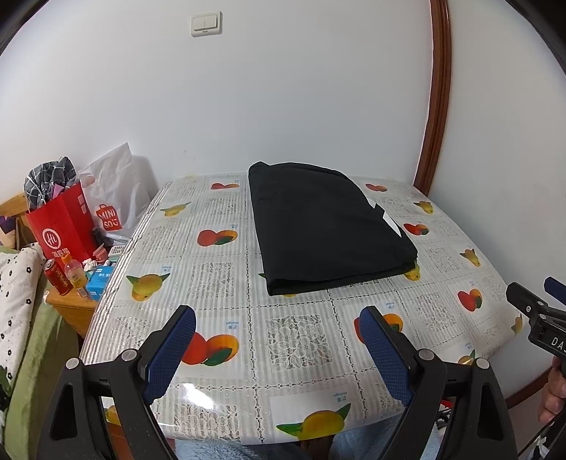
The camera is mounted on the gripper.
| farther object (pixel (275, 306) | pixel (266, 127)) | pixel (266, 127) |
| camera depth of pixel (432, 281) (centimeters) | 35.6 |
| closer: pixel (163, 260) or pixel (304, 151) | pixel (163, 260) |
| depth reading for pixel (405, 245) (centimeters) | 35.3 |
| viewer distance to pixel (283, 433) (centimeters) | 16.3 |
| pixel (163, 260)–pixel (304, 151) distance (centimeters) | 51.2 |
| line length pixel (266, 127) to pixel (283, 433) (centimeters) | 68.5 |
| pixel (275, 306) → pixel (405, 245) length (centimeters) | 24.4 |
